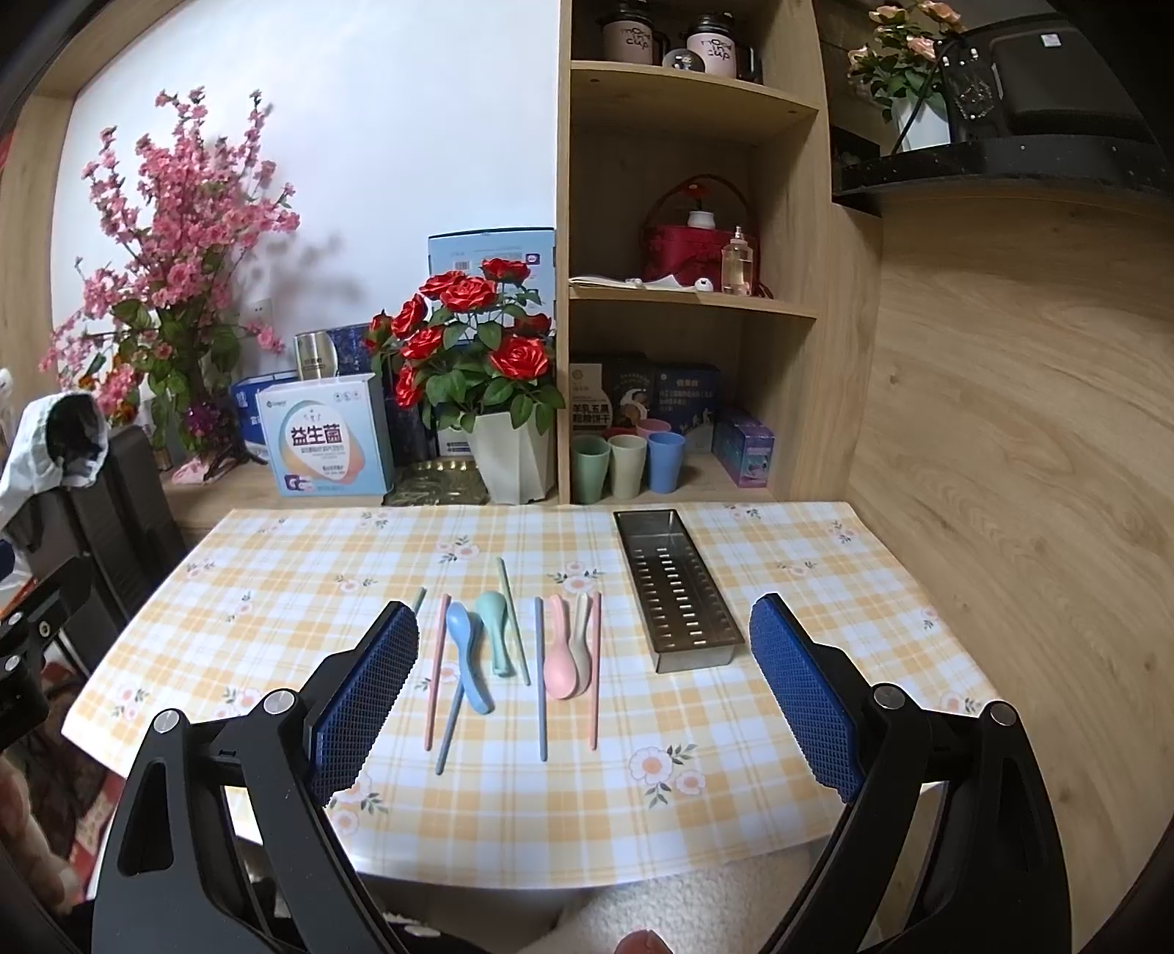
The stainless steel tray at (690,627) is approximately ninety-four millimetres in width.
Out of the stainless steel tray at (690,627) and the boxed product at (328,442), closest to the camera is the stainless steel tray.
